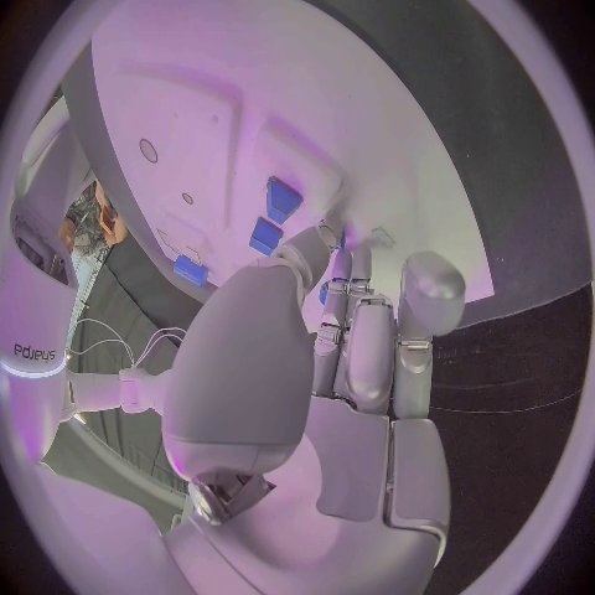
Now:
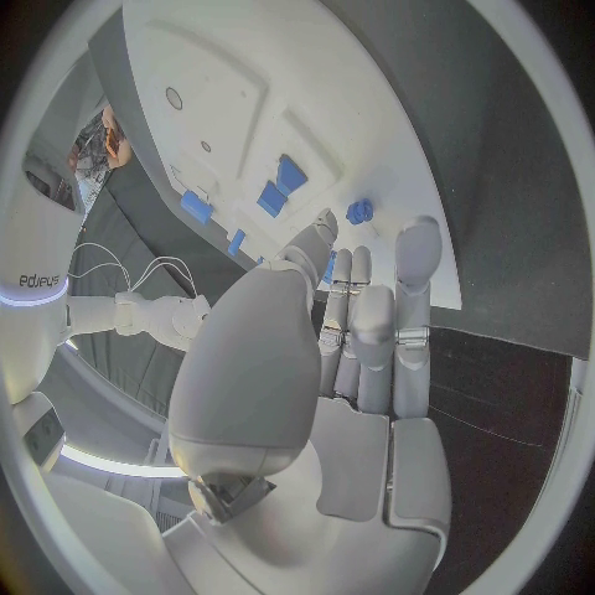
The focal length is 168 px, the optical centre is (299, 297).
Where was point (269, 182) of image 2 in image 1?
[260, 219]
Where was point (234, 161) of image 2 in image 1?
[219, 206]
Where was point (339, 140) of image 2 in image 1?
[331, 140]
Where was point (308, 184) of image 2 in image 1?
[303, 204]
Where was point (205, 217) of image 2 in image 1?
[200, 280]
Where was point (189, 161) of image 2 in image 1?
[174, 221]
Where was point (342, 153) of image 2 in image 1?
[338, 154]
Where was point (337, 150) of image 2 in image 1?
[332, 152]
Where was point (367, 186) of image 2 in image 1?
[373, 186]
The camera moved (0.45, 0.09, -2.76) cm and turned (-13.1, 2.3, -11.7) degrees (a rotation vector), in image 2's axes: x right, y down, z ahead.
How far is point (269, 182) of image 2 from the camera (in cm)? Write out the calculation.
Same point in image 1: (260, 219)
Lens distortion: too large to triangulate
Depth by eye ≈ 13.6 cm
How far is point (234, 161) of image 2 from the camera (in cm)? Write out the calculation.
Same point in image 1: (219, 206)
Lens distortion: too large to triangulate
Depth by eye ≈ 13.5 cm
